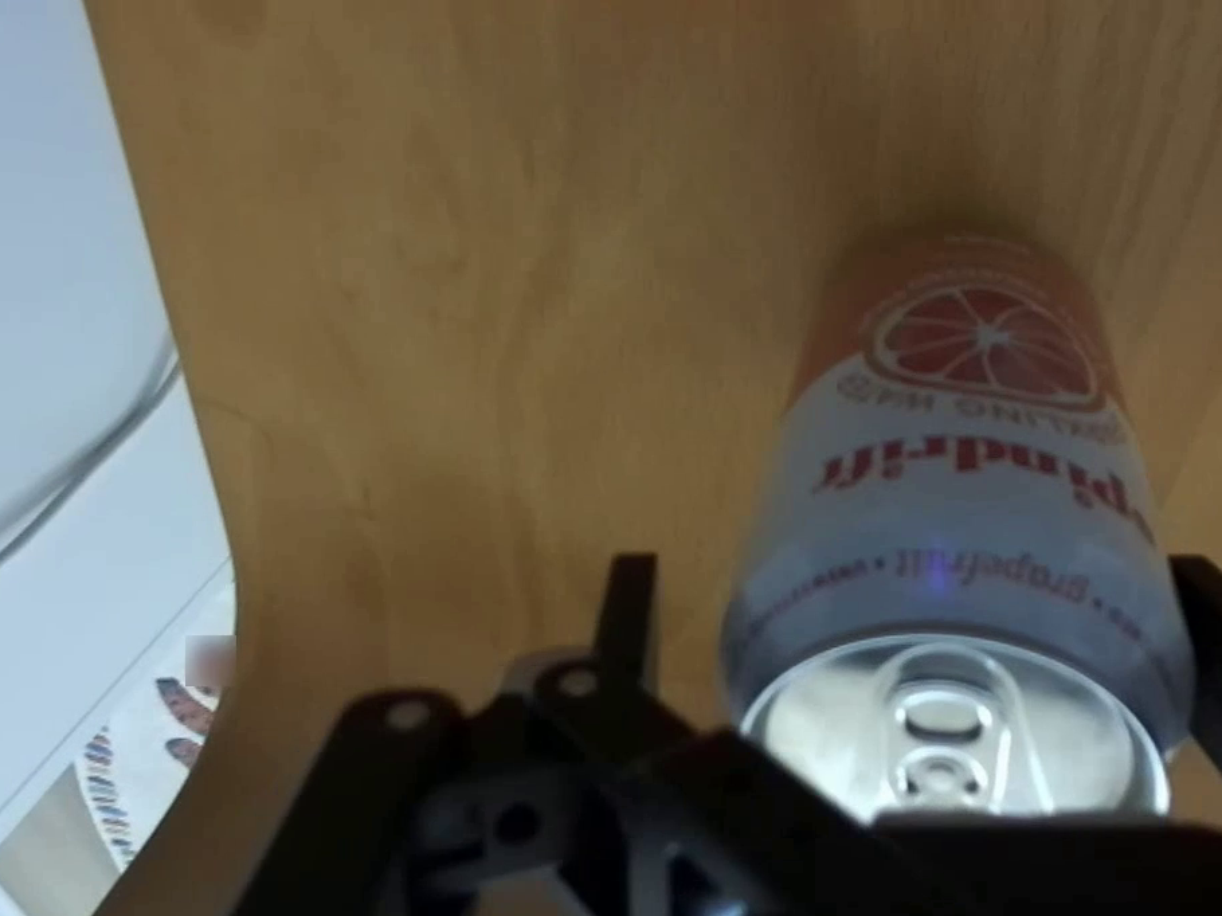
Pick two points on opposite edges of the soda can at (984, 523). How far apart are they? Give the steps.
Physical span: about 5.6 cm
Opposite edges: (755, 525), (1149, 522)
Span in the image = sqrt((1149 - 755)^2 + (525 - 522)^2) = 394 px
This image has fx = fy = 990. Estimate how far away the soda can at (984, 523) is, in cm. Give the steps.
Distance from the camera = focal length * physical span / span in the image = 990 * 5.6 / 394 = 14.1 cm
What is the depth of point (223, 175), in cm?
22.6
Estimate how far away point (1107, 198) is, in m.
0.208
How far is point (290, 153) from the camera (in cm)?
22.2
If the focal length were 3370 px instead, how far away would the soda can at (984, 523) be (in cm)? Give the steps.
Distance from the camera = focal length * physical span / span in the image = 3370 * 5.6 / 394 = 47.9 cm
